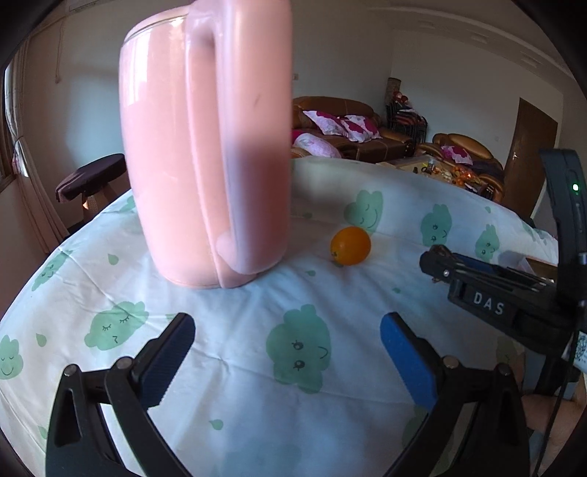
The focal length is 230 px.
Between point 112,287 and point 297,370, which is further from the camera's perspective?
point 112,287

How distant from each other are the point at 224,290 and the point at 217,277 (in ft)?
0.04

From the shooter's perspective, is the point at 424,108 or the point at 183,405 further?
the point at 424,108

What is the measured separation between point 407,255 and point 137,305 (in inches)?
10.79

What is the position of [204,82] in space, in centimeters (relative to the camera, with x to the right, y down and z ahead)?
(-4.3, -8.8, 8.6)

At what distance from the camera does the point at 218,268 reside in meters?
0.17

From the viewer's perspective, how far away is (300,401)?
115 millimetres

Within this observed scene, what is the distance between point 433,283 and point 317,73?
315.4 cm

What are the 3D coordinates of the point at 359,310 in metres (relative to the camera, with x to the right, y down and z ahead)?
(0.059, 0.048, 0.171)

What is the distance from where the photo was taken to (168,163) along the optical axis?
0.382 ft

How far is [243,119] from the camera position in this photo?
0.07m

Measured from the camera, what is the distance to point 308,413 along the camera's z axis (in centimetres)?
10.9

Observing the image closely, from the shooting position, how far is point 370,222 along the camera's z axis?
0.830 ft

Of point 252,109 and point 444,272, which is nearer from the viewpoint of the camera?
point 252,109

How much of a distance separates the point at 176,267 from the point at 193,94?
134 millimetres

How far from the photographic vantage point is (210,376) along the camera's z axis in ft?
0.41

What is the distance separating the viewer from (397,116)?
3.05 m
